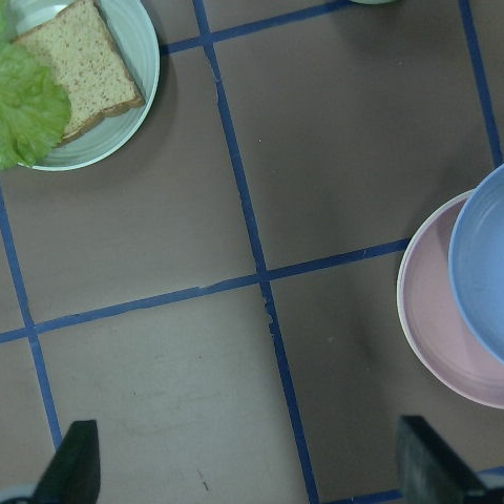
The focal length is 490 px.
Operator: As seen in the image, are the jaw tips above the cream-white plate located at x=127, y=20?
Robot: No.
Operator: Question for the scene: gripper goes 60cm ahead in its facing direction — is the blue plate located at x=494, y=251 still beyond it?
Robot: No.
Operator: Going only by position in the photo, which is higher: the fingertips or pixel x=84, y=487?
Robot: The fingertips.
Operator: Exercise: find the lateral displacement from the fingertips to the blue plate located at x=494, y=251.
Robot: Right 25.7cm.
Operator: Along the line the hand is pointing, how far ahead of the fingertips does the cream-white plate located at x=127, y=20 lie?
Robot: 33.9cm.
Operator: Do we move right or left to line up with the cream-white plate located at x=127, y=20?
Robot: Left.
